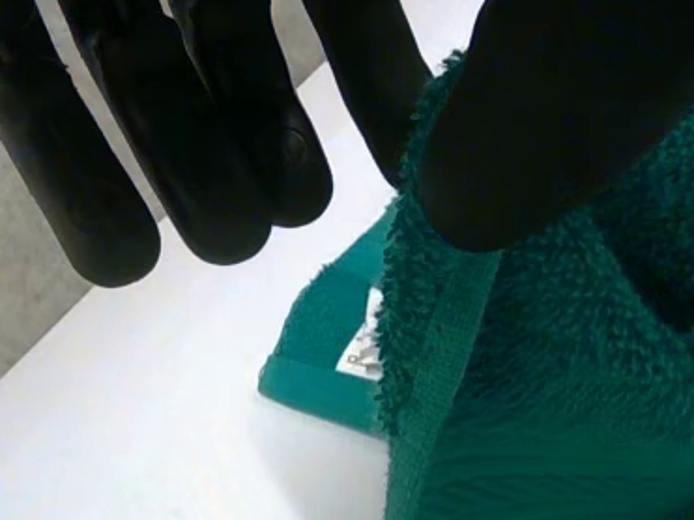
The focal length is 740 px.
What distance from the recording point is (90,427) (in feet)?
1.465

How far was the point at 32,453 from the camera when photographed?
47.6 cm

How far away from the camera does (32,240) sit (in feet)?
2.084

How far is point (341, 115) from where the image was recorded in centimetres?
56.2

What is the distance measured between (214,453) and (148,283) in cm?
25.8

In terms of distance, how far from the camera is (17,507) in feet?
1.414

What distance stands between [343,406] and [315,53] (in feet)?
1.574

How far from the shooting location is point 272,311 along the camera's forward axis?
1.321ft

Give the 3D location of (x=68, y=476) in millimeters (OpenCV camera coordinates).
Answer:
(-163, 126, 418)

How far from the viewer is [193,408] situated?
0.382 m

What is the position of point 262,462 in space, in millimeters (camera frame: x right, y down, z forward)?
(-36, 87, 312)

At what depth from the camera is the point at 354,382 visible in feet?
1.007

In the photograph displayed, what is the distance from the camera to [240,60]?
0.136 m

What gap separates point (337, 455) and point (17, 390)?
412 mm

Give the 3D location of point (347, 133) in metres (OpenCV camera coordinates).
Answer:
(0.000, -0.090, 0.529)
